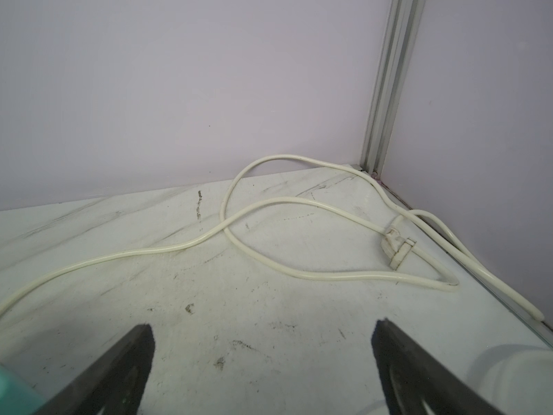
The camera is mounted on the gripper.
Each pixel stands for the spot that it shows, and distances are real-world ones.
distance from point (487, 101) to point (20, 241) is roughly 59.9 centimeters
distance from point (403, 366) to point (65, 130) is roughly 46.3 centimeters
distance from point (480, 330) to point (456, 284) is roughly 4.1 centimeters
